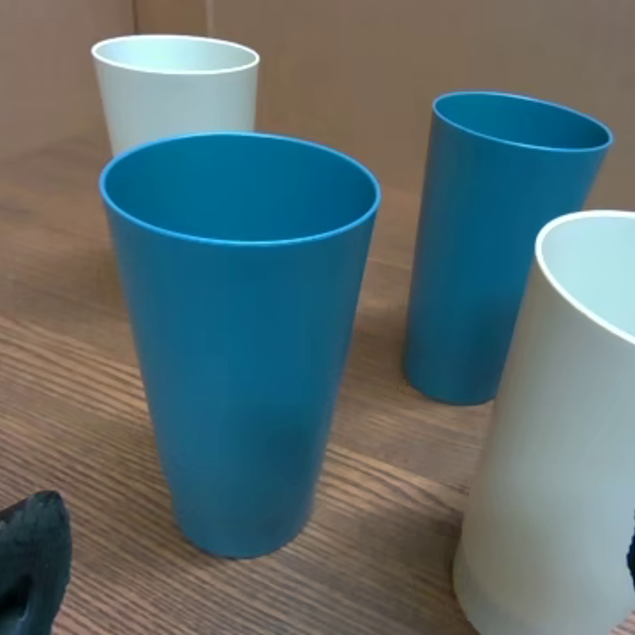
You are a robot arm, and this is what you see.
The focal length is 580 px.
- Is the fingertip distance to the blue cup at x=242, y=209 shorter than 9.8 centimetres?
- No
